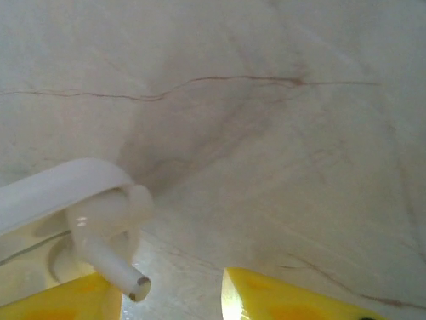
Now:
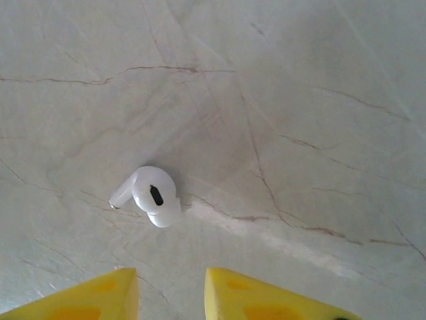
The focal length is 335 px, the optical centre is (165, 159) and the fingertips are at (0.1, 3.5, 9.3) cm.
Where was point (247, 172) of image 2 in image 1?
[390, 238]
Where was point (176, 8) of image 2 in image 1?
out of view
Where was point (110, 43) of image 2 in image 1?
[163, 44]
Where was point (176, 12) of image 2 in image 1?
out of view
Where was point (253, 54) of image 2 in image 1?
[418, 54]
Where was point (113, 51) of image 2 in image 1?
[169, 55]
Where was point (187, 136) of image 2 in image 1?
[287, 178]
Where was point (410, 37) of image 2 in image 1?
out of view
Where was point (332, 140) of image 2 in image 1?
out of view
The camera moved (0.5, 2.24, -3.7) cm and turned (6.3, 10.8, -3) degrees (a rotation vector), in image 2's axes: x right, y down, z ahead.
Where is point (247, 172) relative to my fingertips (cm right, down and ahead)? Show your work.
Match in image 1: (390, 238)
Lens distortion: small
Corrected for the turn = (390, 238) rotated by (-6.3, -10.8, 3) degrees = (308, 278)
Parallax in y = 278 - 172 = 106 px
Pixels from centre = 278 - 159 = 119 px
Depth = (focal length × move down - pixels from centre × move ahead) / parallax = (335 × 2.24 - 119 × (-3.7)) / 106 = (750.4 - (-440.3)) / 106 = 1190.7 / 106 = 11.2 cm
Right of the camera = (x - centre x) × depth / focal length = (247 - 165) × 11.2 / 335 = 2.7 cm
Down from the camera = (y - centre y) × depth / focal length = (172 - 159) × 11.2 / 335 = 0.4 cm
Offset = (right, down, depth) - fingertips = (2.7, 0.4, 11.2) - (0.1, 3.5, 9.3) = (2.6, -3.1, 1.9) cm
If I closed now, would that point be between the fingertips? no
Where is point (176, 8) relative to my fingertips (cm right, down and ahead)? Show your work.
Match in image 1: out of view, so can't triangulate
Depth ≈ 10.7 cm
Right of the camera = (x - centre x) × depth / focal length = (176 - 165) × 10.7 / 335 = 0.4 cm
Down from the camera = (y - centre y) × depth / focal length = (8 - 159) × 10.7 / 335 = -4.8 cm
Offset = (right, down, depth) - fingertips = (0.4, -4.8, 10.7) - (0.1, 3.5, 9.3) = (0.3, -8.3, 1.4) cm
If I closed now, would that point be between the fingertips? no
